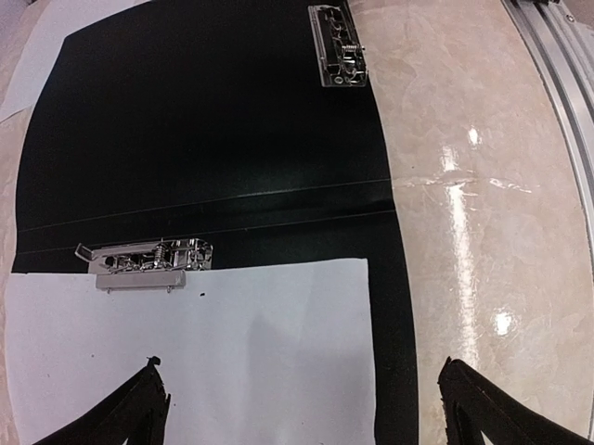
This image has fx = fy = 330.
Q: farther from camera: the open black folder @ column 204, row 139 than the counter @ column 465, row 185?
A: Yes
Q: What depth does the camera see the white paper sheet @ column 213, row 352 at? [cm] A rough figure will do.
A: Approx. 18 cm
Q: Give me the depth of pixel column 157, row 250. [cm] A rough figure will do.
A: Approx. 20 cm
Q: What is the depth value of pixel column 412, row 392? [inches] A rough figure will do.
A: Approx. 6 in
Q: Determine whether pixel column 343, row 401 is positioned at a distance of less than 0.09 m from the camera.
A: No
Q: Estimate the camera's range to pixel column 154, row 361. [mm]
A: Approx. 183 mm
